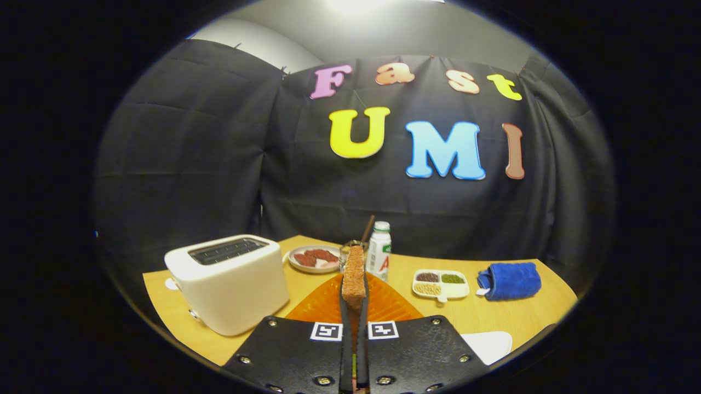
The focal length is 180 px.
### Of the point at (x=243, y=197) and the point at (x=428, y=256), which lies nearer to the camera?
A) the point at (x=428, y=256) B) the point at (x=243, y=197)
A

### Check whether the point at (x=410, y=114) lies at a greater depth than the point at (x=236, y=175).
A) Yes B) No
B

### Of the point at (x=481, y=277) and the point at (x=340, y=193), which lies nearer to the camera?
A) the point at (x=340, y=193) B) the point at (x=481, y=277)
B

